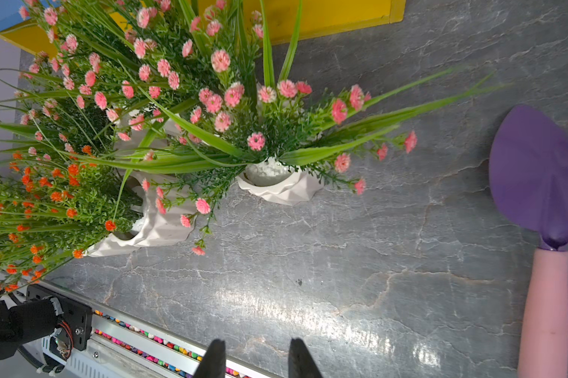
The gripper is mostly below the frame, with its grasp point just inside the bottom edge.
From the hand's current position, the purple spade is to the right.
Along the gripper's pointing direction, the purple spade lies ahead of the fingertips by 11.4 centimeters.
